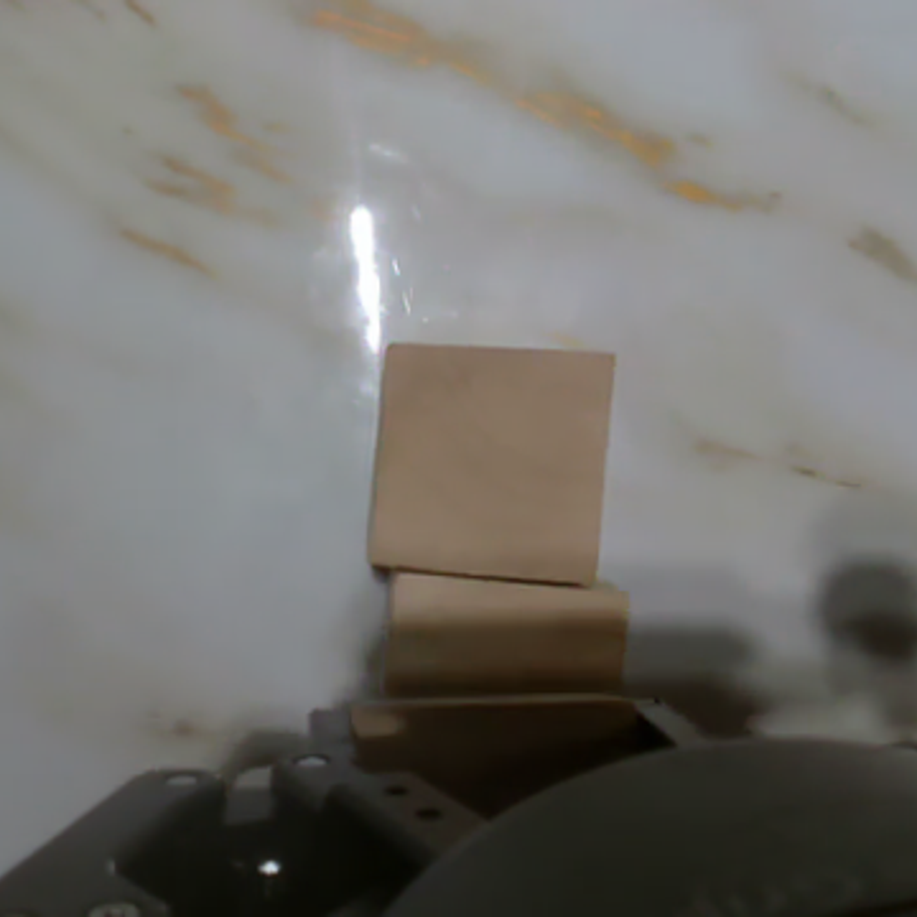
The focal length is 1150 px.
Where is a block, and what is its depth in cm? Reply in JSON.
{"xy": [495, 411], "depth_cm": 24.3}
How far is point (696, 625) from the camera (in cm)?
28.9
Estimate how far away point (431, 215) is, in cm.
29.4
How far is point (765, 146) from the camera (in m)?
0.29
